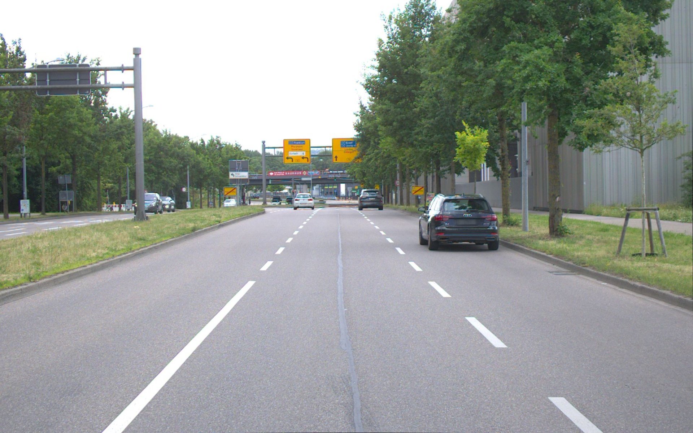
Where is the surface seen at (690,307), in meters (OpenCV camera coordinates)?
(4.56, 1.25, 16.30)

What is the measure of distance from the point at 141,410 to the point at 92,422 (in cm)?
51

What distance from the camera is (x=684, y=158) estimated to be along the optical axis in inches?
2514

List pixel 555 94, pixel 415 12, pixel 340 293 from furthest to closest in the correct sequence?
pixel 415 12 > pixel 555 94 > pixel 340 293

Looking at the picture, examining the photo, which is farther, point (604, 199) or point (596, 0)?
point (604, 199)

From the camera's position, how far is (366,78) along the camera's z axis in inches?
2882

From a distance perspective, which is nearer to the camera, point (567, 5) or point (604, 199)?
point (567, 5)

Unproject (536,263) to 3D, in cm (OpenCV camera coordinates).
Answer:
(396, 106, 2550)

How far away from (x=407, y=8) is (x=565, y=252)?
49847mm

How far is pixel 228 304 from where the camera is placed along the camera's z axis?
54.1 feet

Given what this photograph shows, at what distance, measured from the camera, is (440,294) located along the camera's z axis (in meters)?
18.3

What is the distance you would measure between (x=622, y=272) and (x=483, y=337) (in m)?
8.83

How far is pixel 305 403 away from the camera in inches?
354

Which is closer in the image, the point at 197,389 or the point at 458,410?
the point at 458,410

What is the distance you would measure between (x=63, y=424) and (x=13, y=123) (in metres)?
60.9

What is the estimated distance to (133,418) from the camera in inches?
329

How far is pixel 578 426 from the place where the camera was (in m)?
7.99

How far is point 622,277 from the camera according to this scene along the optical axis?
20809mm

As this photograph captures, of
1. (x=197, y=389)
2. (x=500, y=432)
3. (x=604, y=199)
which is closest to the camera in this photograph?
(x=500, y=432)

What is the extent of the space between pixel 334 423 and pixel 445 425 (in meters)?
0.73

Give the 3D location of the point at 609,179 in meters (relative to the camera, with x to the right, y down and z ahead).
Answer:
(13.72, -1.67, 63.90)

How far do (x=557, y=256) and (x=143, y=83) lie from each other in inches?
1068

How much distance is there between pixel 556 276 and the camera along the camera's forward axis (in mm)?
22202
